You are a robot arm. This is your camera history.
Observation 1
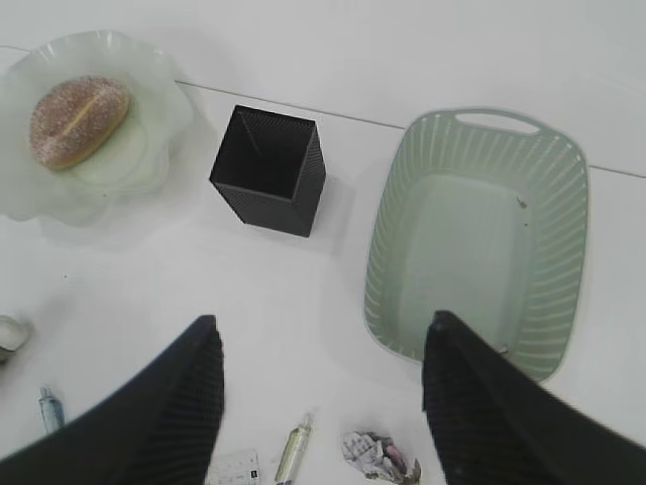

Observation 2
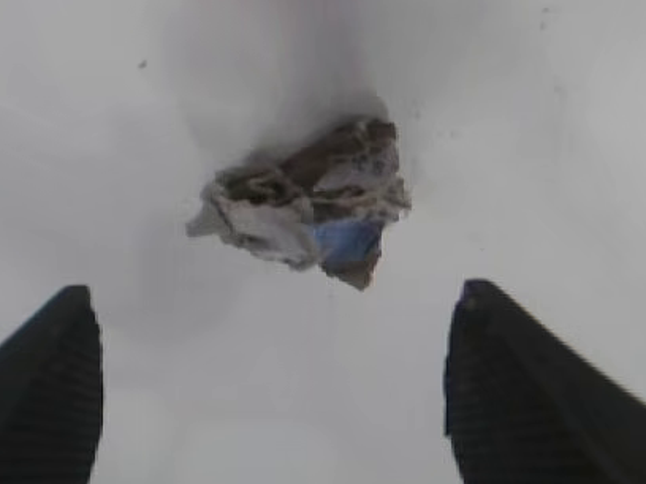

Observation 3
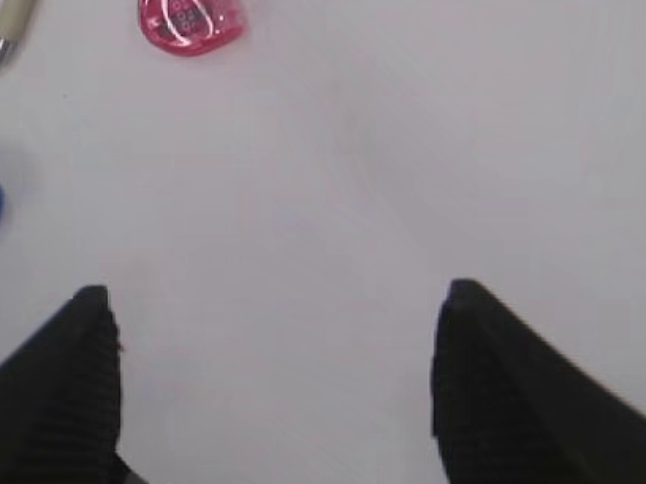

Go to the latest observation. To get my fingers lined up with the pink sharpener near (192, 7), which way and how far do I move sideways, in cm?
left by 2.8
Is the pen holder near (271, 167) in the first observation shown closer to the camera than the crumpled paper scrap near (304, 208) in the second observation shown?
Nope.
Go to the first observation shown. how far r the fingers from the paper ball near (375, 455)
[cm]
34.6
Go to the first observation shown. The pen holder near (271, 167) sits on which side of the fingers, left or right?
left
